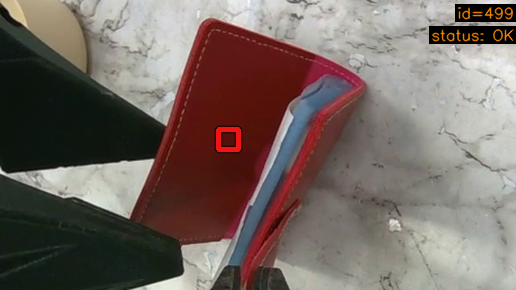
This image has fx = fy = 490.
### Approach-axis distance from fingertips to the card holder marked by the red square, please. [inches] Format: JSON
{"estimate_in": 2.8}

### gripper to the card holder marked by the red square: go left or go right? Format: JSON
{"estimate": "left"}

